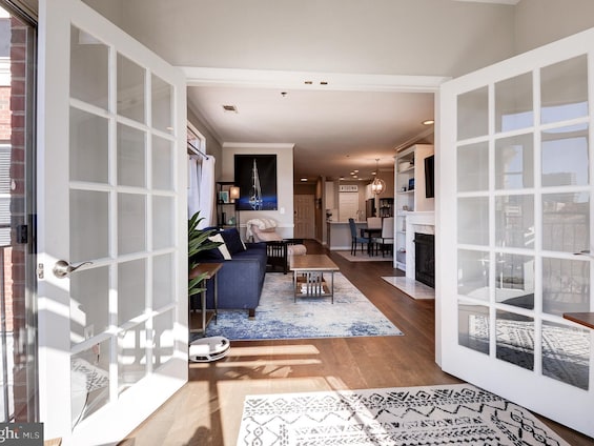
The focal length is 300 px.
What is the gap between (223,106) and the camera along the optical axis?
4.30m

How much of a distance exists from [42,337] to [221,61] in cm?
183

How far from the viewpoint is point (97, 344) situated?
146 cm

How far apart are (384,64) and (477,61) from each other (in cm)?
71

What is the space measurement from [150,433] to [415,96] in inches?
164

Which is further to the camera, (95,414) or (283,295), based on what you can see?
(283,295)

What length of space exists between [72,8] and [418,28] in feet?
6.73

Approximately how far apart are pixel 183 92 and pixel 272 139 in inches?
160

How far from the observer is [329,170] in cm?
990

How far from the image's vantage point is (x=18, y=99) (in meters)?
1.38

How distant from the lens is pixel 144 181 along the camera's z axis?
1754mm

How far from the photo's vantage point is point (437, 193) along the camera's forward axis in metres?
2.18

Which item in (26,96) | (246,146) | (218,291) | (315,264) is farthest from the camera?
(246,146)

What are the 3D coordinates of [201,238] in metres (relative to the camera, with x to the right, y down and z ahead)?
(-0.76, 0.12, 2.43)

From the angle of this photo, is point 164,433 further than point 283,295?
No

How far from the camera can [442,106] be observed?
6.87 ft

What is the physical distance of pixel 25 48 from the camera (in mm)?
1430

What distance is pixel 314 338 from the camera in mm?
2800

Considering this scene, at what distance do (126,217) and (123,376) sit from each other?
833 mm

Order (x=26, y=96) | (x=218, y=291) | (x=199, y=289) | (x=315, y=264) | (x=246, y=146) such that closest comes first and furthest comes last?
(x=26, y=96)
(x=199, y=289)
(x=218, y=291)
(x=315, y=264)
(x=246, y=146)

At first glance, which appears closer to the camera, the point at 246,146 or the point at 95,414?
the point at 95,414

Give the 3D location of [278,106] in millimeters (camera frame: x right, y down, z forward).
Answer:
(-259, -1633, 4228)

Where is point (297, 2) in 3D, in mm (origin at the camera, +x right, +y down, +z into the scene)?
(3, -1506, 2051)
